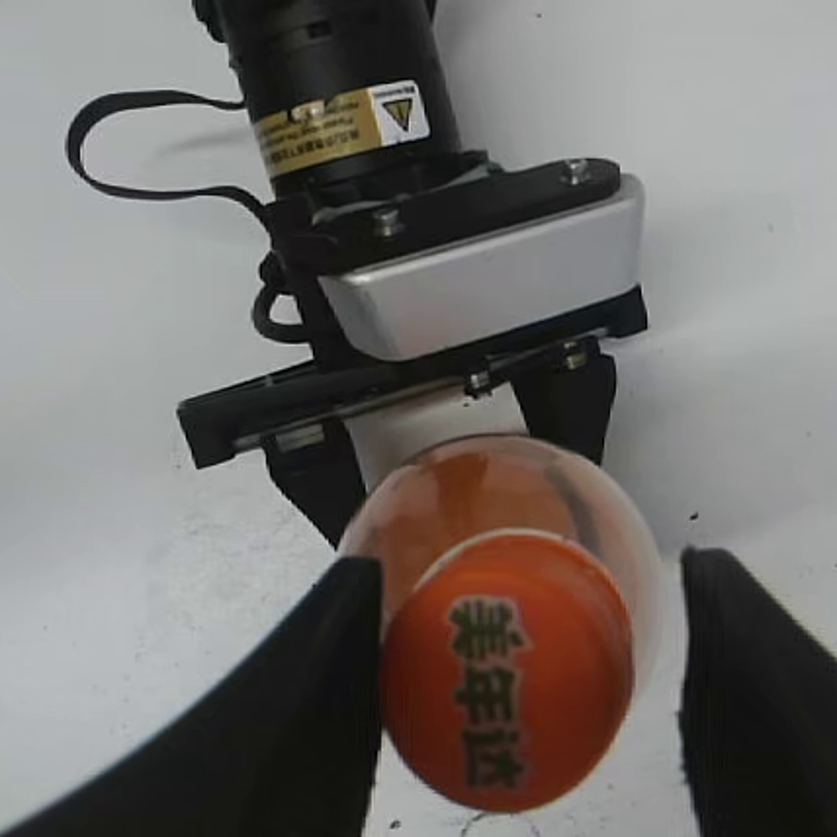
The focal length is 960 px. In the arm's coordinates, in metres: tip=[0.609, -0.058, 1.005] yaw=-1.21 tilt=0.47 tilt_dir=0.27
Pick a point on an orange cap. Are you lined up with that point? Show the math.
Orange cap: pixel (501, 669)
Where the gripper would land: (536, 634)
Error right in the picture ≈ -0.005 m
Error up in the picture ≈ -0.001 m
Picture right, in the arm's axes = (cos(yaw), sin(yaw)) = (cos(-1.21), sin(-1.21)) = (0.353, -0.936)
Picture up, in the arm's axes = (-sin(yaw), cos(yaw)) = (0.936, 0.353)
Move = error right · picture right + error up · picture up = -0.005 · (0.353, -0.936) + (-0.001) · (0.936, 0.353) = (-0.003, 0.004) m
Goal = tip + move = (0.609, -0.058) + (-0.003, 0.004) = (0.606, -0.054) m
Distance to move = √((-0.003)² + 0.004²) = 0.005 m
Lined up (within 0.02 m)? 0.005 < 0.02, so yes
